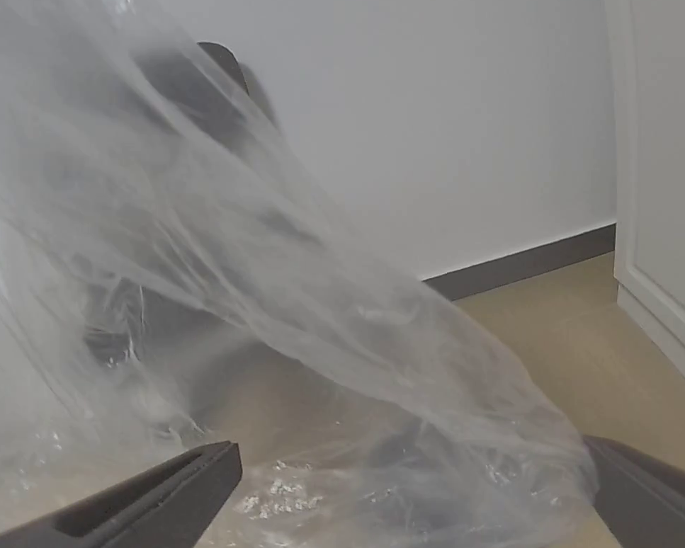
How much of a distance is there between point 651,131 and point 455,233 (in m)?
0.506

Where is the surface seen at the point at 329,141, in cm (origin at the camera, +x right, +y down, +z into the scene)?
(-3.4, -28.8, 77.6)

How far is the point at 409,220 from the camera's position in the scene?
864 millimetres

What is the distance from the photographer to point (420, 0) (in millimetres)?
618

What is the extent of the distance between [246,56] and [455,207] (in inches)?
22.84

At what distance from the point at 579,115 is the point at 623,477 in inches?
36.27

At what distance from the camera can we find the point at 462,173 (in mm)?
800

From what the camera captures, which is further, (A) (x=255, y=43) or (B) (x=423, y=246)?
(B) (x=423, y=246)

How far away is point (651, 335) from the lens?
0.605 meters

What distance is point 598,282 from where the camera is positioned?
0.811m

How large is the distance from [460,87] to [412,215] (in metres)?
0.315

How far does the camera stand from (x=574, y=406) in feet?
1.914

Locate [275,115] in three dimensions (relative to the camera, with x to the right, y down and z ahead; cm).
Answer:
(-15.1, -33.7, 75.0)

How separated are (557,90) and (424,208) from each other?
42.5cm

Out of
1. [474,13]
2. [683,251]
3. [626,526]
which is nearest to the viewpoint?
[626,526]

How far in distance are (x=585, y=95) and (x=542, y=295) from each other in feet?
1.699

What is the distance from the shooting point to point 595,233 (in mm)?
860

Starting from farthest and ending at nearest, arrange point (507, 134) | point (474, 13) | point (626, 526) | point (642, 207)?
point (507, 134) > point (474, 13) > point (642, 207) > point (626, 526)

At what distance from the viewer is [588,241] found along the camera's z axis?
871mm

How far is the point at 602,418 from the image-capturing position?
1.758 ft

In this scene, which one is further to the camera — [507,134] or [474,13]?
[507,134]

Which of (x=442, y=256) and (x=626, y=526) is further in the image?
(x=442, y=256)

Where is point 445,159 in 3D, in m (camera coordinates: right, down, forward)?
(0.229, -0.261, 0.786)
